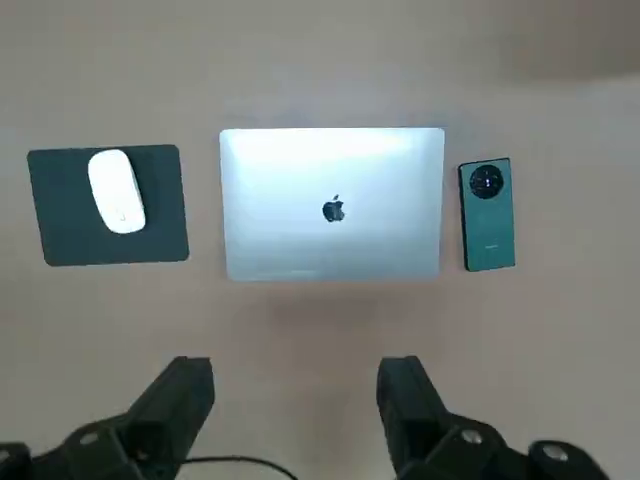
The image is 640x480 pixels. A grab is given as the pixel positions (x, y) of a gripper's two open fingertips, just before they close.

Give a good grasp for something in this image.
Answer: [[92, 201], [150, 184]]

